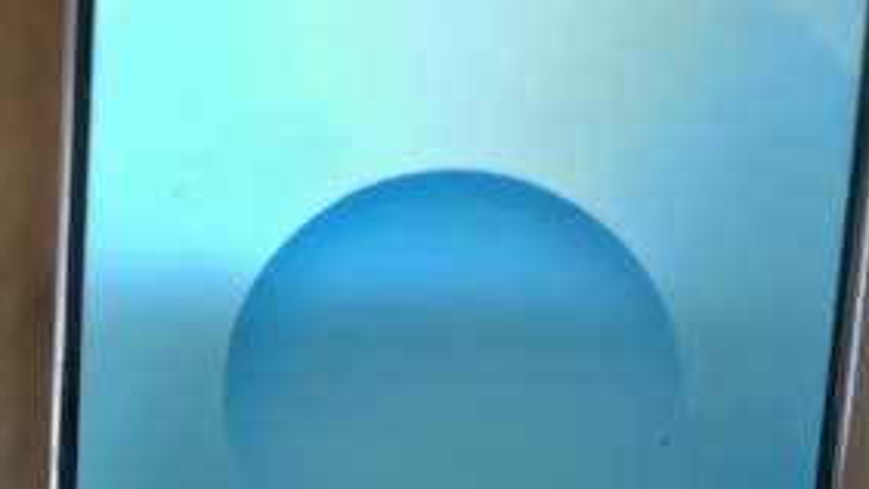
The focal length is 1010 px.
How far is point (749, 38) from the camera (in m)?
0.08
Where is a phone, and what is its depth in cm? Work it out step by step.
Location: (477, 91)
Opposite edges: (59, 373), (847, 419)
Size in pixels = √((847 - 59)² + (419 - 373)²) = 789 px
Physical size ≈ 6.8 cm
Depth = focal length · physical size / size in pixels = 1010 · 6.8 / 789 = 8.7 cm
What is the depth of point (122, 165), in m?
0.08
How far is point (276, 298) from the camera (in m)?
0.08
